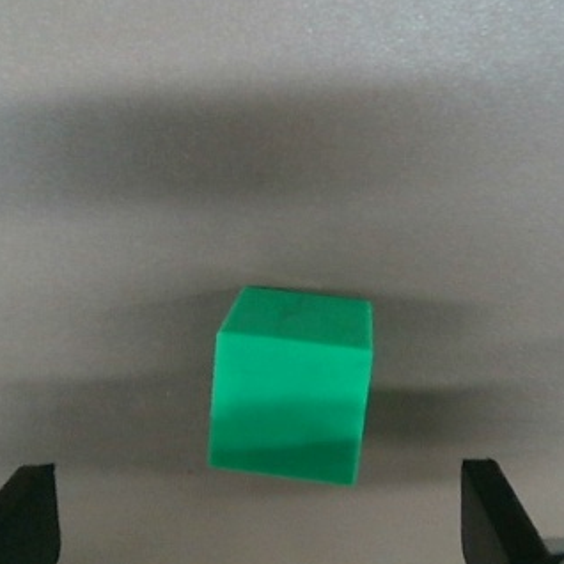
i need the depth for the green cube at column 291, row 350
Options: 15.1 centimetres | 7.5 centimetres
15.1 centimetres
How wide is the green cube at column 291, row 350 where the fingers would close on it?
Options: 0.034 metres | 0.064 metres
0.034 metres
